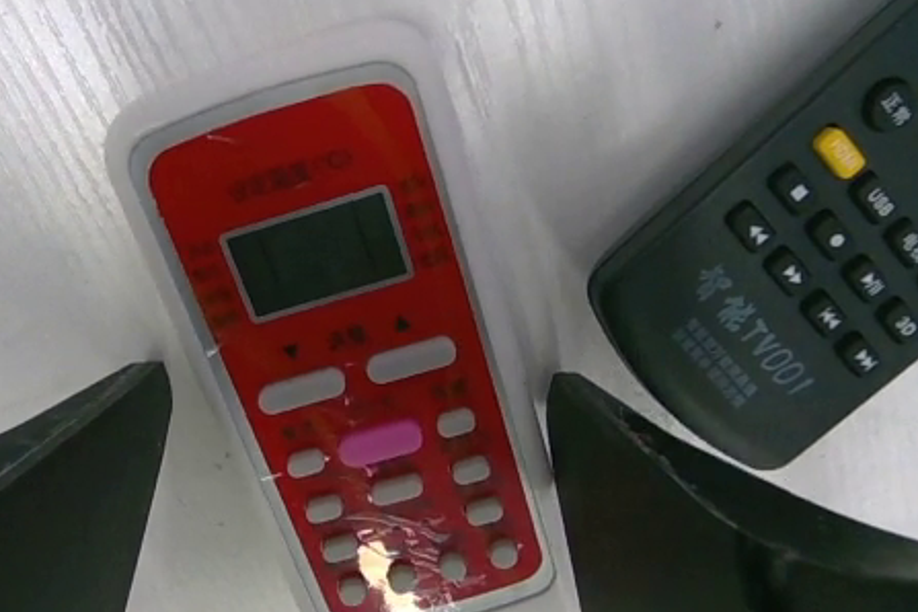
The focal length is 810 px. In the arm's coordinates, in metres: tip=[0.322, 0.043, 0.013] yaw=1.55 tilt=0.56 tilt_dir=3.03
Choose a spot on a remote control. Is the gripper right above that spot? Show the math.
Remote control: at (871, 212)
Spot straight below the gripper: (354, 385)
Offset right in the picture ≈ 0.076 m
Offset up in the picture ≈ 0.039 m
Picture right, in the arm's axes = (cos(yaw), sin(yaw)) = (cos(1.55), sin(1.55)) = (0.021, 1.000)
Picture up, in the arm's axes = (-sin(yaw), cos(yaw)) = (-1.000, 0.021)
Move = offset right × picture right + offset up × picture up = 0.076 × (0.021, 1.000) + 0.039 × (-1.000, 0.021) = (-0.037, 0.077) m
Target = tip + move = (0.322, 0.043) + (-0.037, 0.077) = (0.285, 0.120) m
Distance to move = √((-0.037)² + 0.077²) = 0.085 m
Lined up (within 0.02 m)? 0.085 ≥ 0.02, so no
